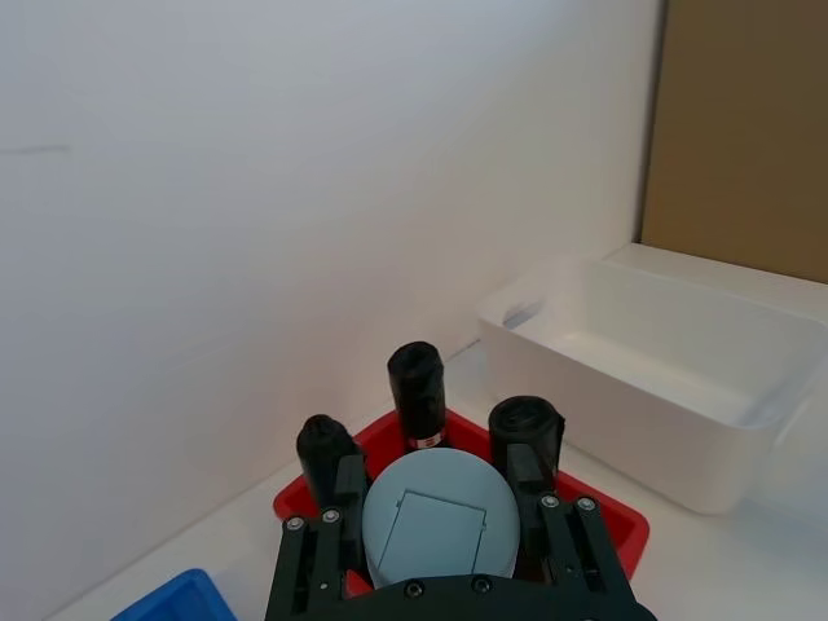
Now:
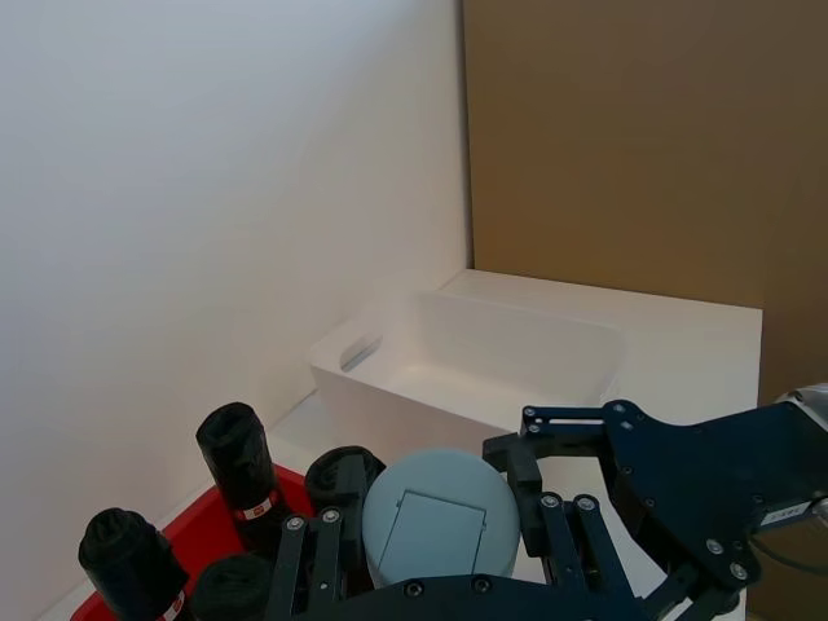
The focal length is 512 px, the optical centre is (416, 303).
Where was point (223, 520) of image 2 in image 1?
[397, 443]
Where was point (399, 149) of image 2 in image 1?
[581, 111]
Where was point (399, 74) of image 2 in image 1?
[592, 30]
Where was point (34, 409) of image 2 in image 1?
[254, 323]
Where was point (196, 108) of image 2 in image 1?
[403, 63]
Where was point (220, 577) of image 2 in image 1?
hidden
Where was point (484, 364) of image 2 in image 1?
[650, 341]
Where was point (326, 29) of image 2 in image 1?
out of view
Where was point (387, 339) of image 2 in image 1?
[550, 304]
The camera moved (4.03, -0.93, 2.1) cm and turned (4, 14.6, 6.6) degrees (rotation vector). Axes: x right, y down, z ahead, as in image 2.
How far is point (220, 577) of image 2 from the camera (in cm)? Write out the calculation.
Same point in image 1: hidden, so can't triangulate
Estimated depth: about 25.1 cm
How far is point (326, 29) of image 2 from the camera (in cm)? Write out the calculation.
Same point in image 1: out of view, so can't triangulate
Estimated depth: about 59.4 cm
